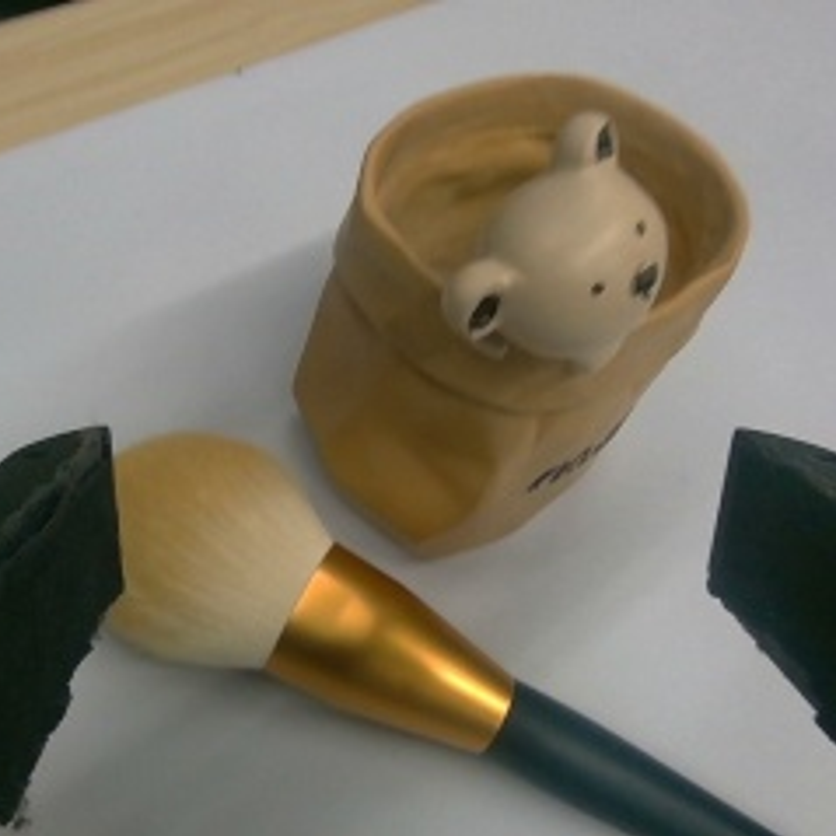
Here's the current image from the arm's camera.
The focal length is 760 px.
To place the makeup brush at [250, 596] at the horizontal centre of the image, should we move it left or right?
[A] right
[B] left
=> [A]
Does the gold ferrule at [369, 652] measure over 1 cm across?
[A] Yes
[B] No
=> [A]
